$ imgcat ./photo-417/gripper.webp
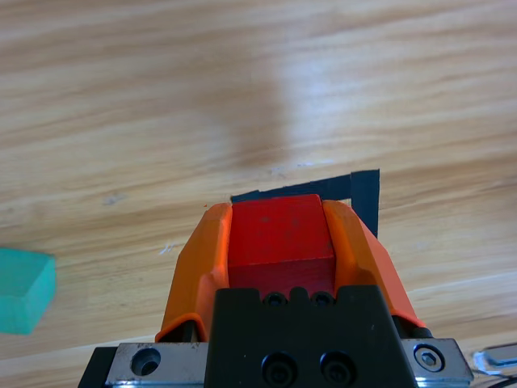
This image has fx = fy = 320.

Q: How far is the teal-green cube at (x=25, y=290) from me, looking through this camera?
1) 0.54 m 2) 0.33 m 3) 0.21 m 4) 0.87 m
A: 3
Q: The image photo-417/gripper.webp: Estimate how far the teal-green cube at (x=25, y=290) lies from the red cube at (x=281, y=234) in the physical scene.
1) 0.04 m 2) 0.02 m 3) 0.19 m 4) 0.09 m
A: 3
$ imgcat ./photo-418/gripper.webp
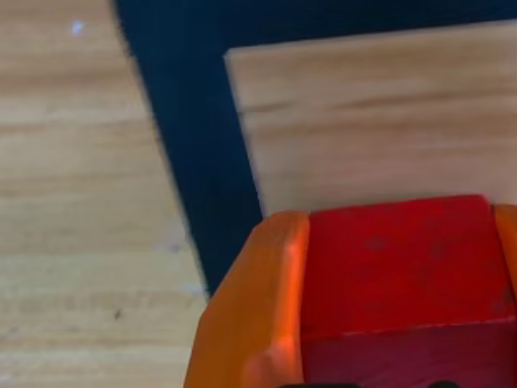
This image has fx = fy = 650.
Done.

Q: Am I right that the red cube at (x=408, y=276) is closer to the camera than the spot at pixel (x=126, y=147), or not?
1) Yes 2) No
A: 1
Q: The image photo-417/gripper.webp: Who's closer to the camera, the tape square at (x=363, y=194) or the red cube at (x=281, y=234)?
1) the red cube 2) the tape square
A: 1
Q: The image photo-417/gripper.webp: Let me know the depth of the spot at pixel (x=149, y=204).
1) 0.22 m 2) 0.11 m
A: 1
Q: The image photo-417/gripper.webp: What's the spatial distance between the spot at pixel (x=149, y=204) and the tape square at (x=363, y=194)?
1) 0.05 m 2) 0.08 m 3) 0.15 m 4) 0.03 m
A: 3
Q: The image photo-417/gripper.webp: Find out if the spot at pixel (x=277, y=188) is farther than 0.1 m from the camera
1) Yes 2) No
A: 1
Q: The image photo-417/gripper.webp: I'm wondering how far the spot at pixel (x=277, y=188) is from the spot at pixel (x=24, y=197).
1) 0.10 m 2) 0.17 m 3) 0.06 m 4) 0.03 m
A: 2
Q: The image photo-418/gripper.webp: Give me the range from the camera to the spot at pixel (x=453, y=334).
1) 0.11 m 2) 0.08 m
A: 1
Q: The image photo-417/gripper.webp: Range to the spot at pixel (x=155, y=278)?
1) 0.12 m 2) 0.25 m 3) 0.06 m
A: 2
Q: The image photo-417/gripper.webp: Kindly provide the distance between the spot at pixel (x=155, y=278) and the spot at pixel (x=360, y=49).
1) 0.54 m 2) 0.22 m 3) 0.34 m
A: 2
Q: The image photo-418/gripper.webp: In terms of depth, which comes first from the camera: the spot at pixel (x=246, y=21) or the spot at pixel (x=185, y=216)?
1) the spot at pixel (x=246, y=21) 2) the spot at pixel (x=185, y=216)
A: 1
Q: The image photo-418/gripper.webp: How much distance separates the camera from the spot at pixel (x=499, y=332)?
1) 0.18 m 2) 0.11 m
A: 2
